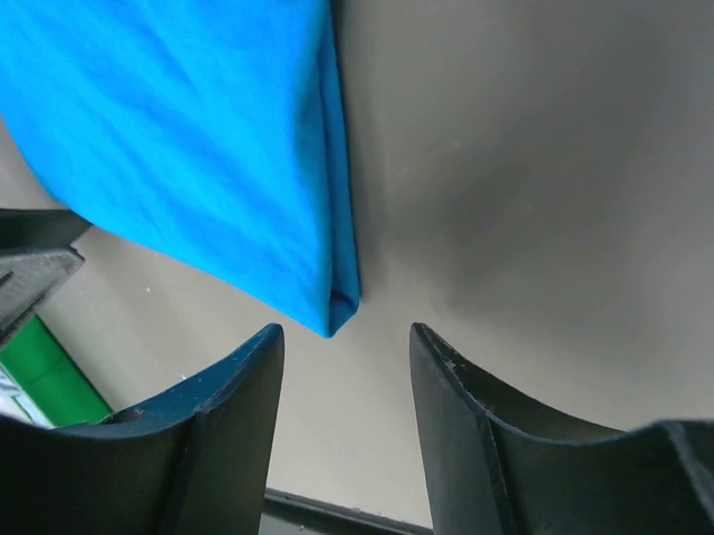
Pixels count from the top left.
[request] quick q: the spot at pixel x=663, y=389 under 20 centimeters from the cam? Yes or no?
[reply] yes
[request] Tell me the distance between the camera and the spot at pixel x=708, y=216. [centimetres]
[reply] 9.7 centimeters
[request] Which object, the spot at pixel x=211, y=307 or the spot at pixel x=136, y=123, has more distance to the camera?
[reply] the spot at pixel x=211, y=307
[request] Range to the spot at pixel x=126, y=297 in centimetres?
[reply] 34.1 centimeters
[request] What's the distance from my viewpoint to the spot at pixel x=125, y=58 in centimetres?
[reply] 16.3 centimeters
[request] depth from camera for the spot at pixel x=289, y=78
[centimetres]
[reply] 12.4 centimeters
